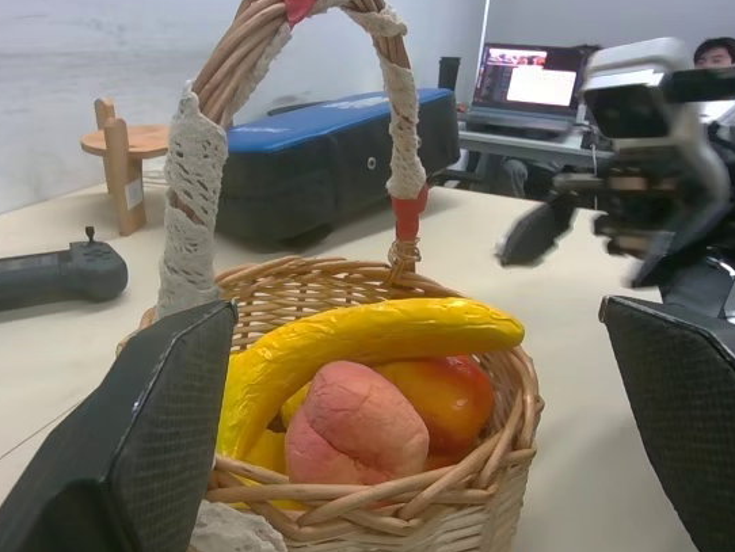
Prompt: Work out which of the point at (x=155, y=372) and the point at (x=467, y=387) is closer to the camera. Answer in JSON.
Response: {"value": "point at (x=155, y=372)"}

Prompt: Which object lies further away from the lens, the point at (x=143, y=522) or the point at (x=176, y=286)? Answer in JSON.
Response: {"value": "point at (x=176, y=286)"}

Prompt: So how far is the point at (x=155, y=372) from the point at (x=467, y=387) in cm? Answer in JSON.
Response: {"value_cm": 20.4}

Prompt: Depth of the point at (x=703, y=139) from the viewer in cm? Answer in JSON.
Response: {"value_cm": 26.8}

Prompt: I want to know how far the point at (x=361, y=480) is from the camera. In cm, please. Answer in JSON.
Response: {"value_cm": 20.2}

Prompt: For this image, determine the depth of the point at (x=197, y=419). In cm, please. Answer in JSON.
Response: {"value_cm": 7.8}

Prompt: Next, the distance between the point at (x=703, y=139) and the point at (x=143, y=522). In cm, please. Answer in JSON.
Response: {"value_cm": 30.1}

